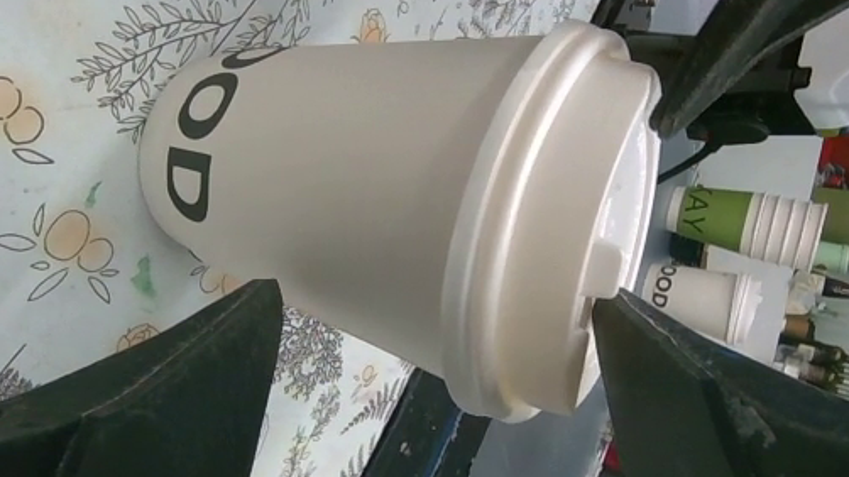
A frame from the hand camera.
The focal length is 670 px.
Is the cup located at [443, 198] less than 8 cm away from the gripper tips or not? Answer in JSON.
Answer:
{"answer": true}
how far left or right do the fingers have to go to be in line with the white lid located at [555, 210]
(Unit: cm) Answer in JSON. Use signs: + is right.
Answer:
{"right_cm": 2.1}
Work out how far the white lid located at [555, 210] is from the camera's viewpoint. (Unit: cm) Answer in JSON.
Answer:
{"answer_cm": 11.5}
